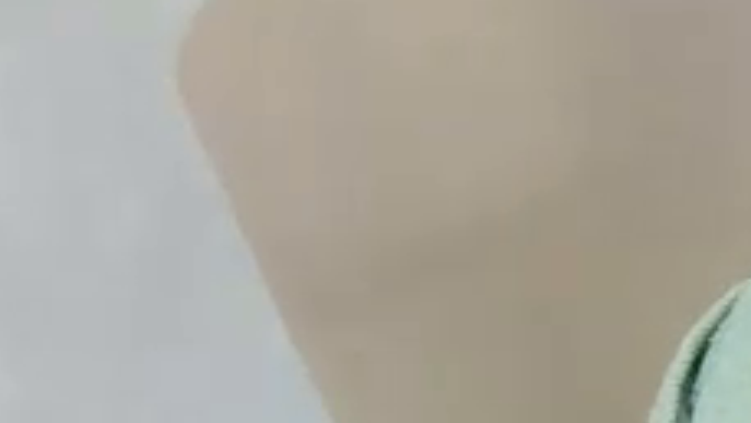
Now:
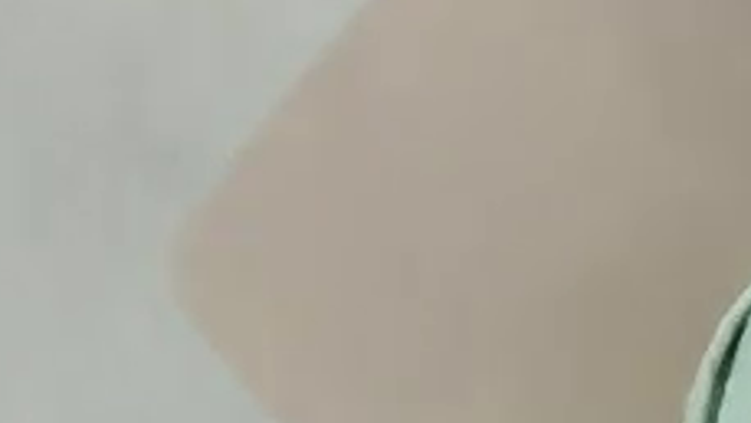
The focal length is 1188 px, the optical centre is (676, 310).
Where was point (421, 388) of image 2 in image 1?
[437, 255]
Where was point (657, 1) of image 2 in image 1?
out of view
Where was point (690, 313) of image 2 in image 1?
out of view
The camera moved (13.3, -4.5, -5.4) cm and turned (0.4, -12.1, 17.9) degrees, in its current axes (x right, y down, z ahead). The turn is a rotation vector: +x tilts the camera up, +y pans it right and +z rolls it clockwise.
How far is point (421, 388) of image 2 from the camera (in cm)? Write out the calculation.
In image 1: (437, 255)
Lens distortion: small
With the camera's turn undone = (437, 255) rotated by (-0.4, 12.1, -17.9) degrees = (683, 300)
Parallax in x = 683 - 421 = 262 px
Pixels from centre = 683 - 676 = 7 px
Depth = (focal length × move right - pixels from centre × move ahead) / parallax = (1188 × 13.3 - 7 × (-5.4)) / 262 = (15800.4 - (-37.8)) / 262 = 15838.2 / 262 = 60.5 cm
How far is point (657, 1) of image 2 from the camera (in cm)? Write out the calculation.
In image 1: out of view, so can't triangulate
Estimated depth ≈ 52.6 cm
